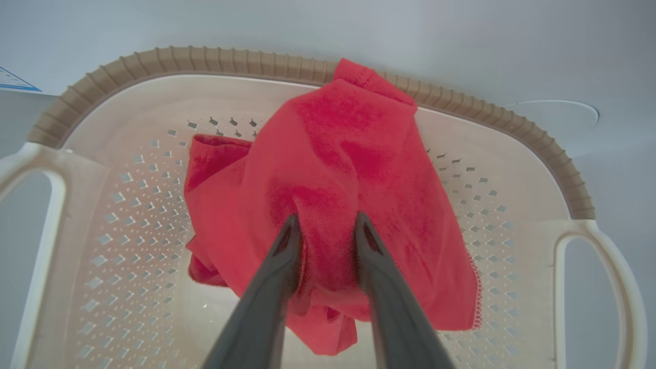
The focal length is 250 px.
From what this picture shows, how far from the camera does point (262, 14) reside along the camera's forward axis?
0.12 metres

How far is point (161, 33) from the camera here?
0.435ft

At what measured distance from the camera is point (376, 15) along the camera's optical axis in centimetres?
11.2

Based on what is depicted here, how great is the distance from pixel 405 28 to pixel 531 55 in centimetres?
7.1

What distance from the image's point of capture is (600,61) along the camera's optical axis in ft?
0.41

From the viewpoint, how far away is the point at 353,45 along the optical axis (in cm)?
13.3

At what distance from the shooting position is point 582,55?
12.1cm

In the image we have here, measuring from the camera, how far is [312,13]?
11.3cm

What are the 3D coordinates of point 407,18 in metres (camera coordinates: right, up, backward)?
(0.037, 0.073, -0.112)

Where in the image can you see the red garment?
(349, 153)

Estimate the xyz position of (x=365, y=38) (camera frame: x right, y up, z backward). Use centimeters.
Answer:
(2.0, 7.2, -12.7)

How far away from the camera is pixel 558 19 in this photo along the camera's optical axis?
10.2 centimetres

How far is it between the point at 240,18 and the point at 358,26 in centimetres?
5.7
